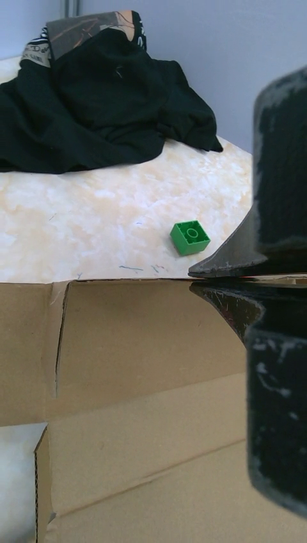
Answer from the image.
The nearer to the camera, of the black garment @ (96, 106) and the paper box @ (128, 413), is the paper box.
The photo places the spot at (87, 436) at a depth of 7 inches.
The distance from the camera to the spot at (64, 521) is 6 inches.
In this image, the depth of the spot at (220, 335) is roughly 8 inches.
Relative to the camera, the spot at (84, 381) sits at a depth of 7 inches.
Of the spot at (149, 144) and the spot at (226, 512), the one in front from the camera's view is the spot at (226, 512).
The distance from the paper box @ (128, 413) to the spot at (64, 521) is 3 inches.
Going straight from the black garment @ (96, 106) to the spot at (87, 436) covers 16 inches.
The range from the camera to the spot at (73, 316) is 6 inches.
